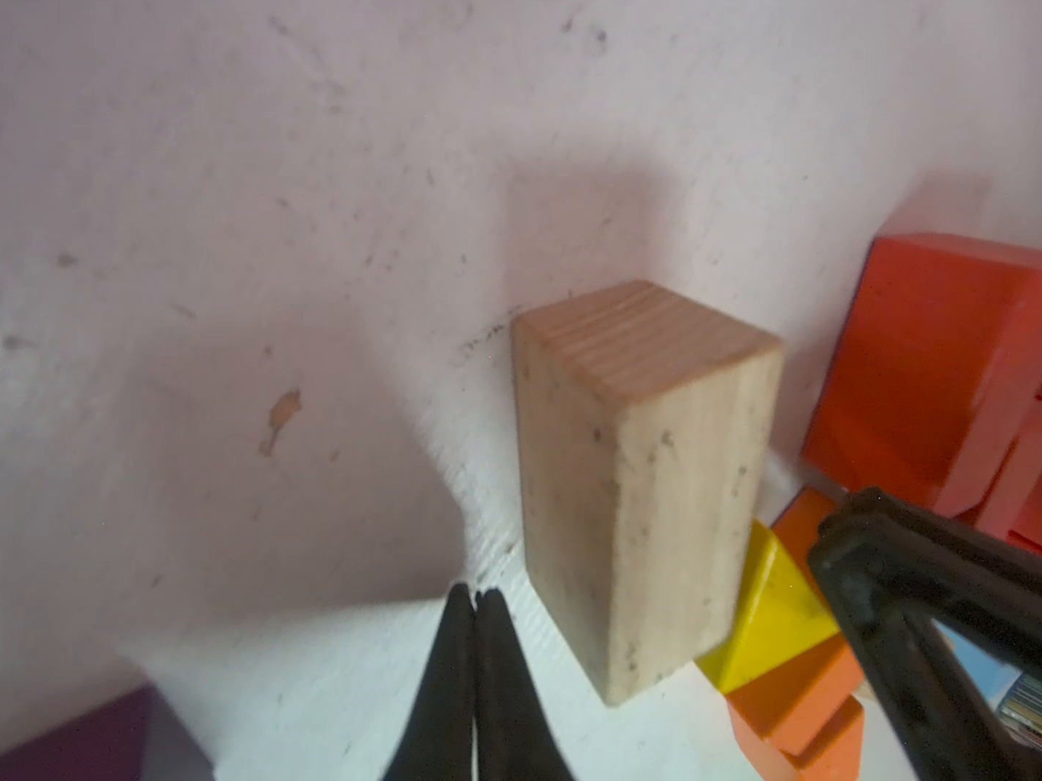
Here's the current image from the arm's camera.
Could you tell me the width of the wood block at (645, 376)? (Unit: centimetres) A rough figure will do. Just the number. 4
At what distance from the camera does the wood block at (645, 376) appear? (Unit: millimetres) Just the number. 66
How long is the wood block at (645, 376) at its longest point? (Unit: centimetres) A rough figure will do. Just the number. 7
